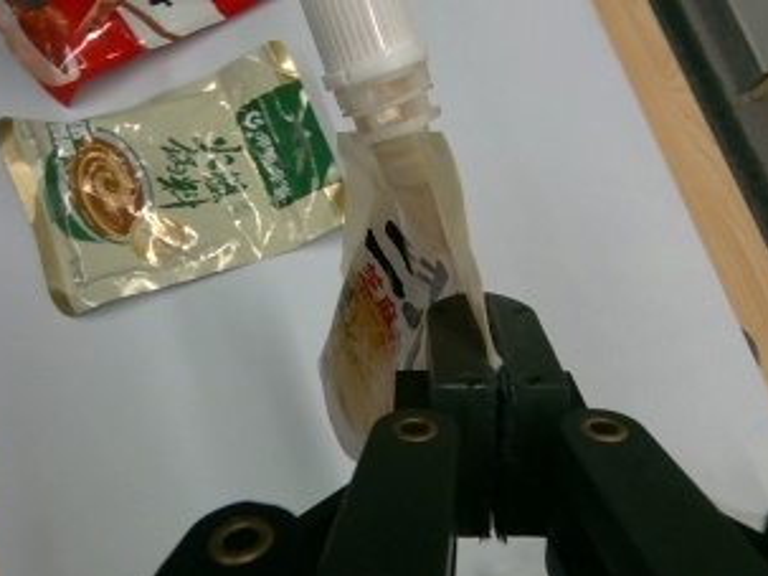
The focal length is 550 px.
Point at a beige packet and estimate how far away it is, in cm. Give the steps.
Position in the image: (181, 186)
Endpoints: (29, 219), (321, 133)
Apparent size = √((321 − 29)² + (219 − 133)²) = 304 px
Actual size ≈ 17.2 cm
Distance = focal length × actual size / apparent size = 550 × 17.2 / 304 = 31.1 cm
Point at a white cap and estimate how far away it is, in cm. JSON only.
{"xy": [363, 29], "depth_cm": 8.8}
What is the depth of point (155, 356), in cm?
30.8
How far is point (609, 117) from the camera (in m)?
0.447
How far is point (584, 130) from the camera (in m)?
0.436
